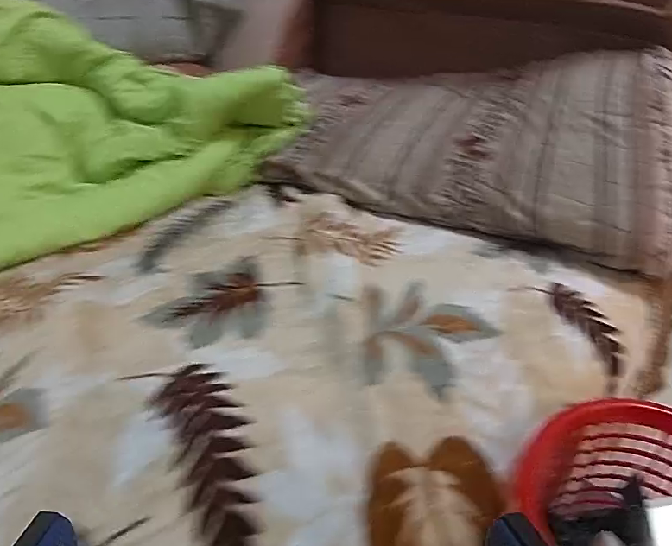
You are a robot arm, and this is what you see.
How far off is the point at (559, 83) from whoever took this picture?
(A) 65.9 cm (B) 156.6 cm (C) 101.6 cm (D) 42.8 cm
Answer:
(A) 65.9 cm
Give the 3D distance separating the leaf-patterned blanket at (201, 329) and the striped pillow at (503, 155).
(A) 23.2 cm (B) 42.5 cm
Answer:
(B) 42.5 cm
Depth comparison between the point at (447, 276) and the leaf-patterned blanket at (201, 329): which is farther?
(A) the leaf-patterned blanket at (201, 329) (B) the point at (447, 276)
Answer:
(B) the point at (447, 276)
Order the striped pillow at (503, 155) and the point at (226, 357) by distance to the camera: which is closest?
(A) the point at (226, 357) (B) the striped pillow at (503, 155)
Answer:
(A) the point at (226, 357)
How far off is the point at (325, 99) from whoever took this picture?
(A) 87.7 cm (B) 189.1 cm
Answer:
(A) 87.7 cm
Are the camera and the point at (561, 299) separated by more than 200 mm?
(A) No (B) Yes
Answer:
(B) Yes
